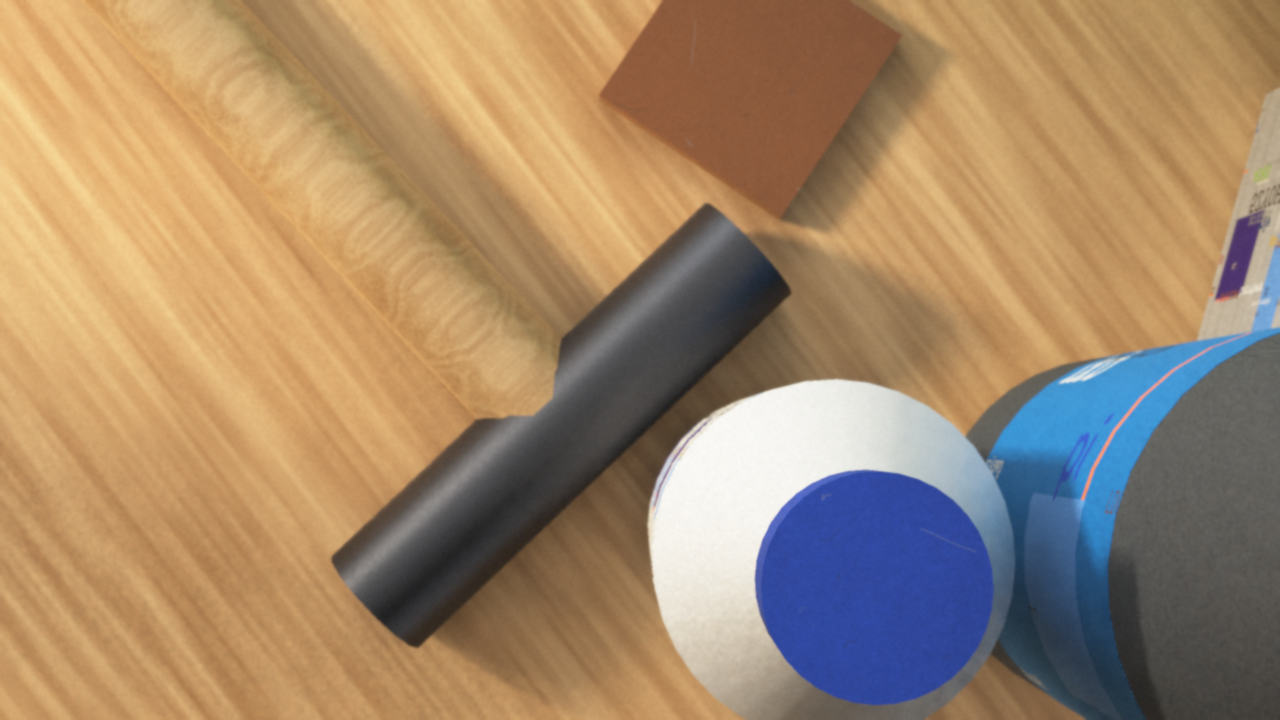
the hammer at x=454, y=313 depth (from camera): 39.2 cm.
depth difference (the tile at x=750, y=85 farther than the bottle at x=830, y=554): 17.0 cm.
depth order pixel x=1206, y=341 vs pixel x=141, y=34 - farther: Pixel x=141, y=34.
